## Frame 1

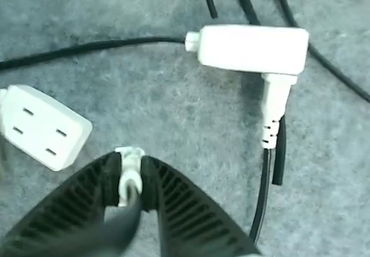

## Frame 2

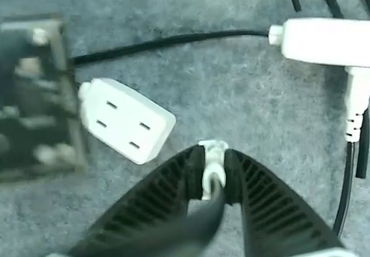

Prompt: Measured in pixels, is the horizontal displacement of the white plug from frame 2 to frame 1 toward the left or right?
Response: left

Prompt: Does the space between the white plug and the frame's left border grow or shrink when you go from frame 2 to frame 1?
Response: shrink

